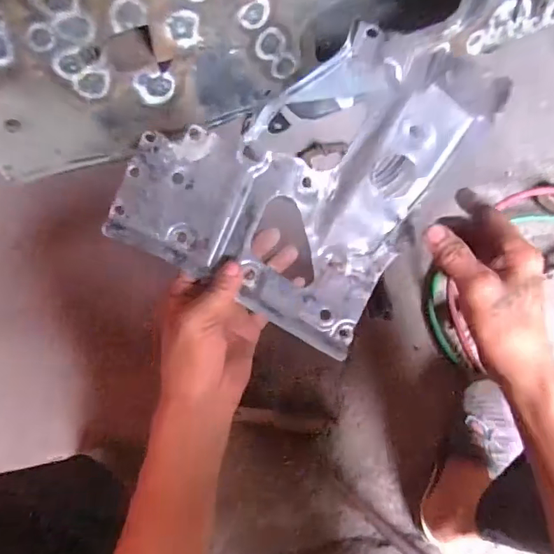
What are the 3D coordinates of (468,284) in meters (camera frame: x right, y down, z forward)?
(0.145, 0.006, 0.354)

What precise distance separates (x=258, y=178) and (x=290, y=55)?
0.718ft

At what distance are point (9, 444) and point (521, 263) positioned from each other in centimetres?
83.1

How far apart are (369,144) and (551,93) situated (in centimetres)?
93.1

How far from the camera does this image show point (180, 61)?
1.606 ft

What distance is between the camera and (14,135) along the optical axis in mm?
490

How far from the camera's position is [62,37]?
432mm

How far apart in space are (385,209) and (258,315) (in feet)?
0.46

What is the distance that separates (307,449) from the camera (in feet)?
2.49

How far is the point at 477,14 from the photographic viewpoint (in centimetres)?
59.5

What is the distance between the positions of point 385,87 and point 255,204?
0.455 ft

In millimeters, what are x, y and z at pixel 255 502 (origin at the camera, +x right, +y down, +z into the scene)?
(-35, 359, 746)

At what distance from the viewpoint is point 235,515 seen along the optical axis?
74.1 cm

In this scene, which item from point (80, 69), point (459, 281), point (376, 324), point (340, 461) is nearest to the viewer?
point (459, 281)

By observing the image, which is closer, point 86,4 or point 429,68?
point 429,68

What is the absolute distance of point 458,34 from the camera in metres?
0.61

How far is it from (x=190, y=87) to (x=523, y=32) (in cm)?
46.3

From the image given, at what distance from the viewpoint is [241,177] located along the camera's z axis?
397 mm

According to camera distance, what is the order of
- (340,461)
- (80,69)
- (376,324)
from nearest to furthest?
(80,69) < (340,461) < (376,324)

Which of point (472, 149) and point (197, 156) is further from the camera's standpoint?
point (472, 149)

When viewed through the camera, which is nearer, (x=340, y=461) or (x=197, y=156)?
(x=197, y=156)

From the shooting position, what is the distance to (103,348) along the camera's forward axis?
2.846 ft

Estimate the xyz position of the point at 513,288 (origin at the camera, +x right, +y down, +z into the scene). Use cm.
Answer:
(17.4, 0.9, 34.3)
